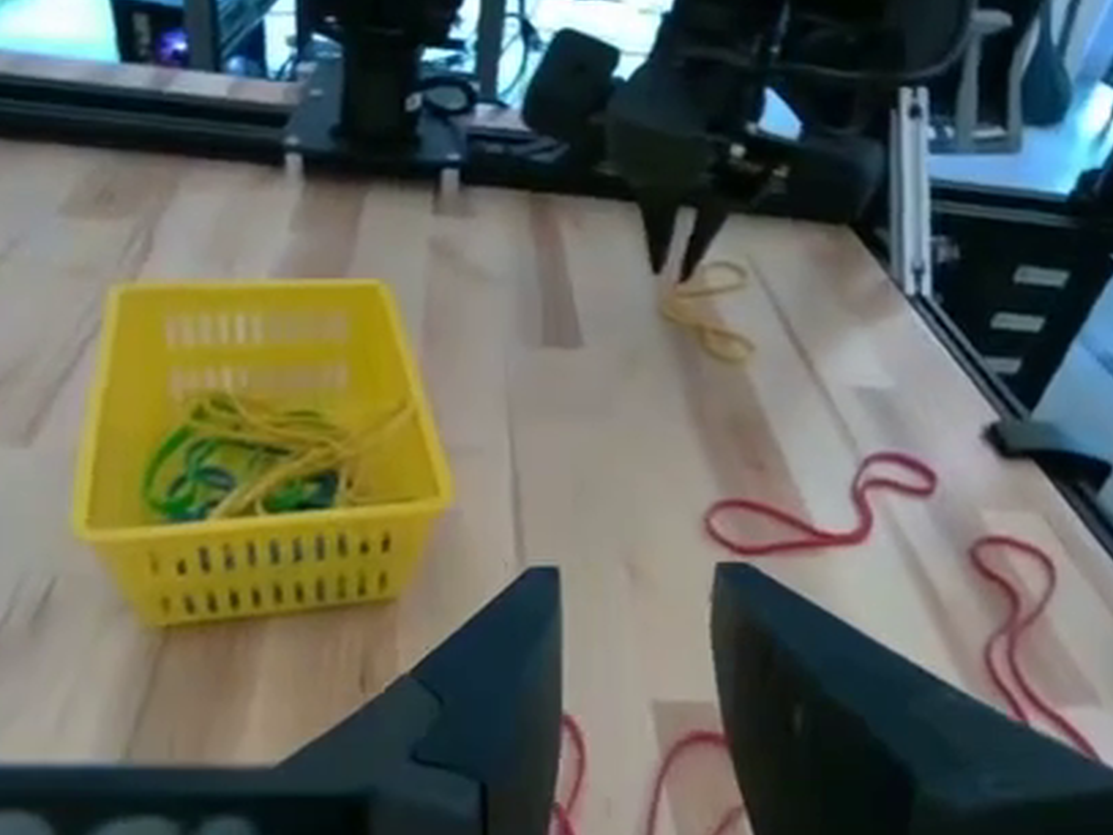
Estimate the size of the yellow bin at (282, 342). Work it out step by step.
Actual size: about 11.4 cm
Edge pixels: (79, 455), (441, 448)
Size in pixels = sqrt((441 - 79)^2 + (455 - 448)^2) = 362 px
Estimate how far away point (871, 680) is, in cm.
7.5
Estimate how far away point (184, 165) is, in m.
0.60
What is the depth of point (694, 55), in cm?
41.7
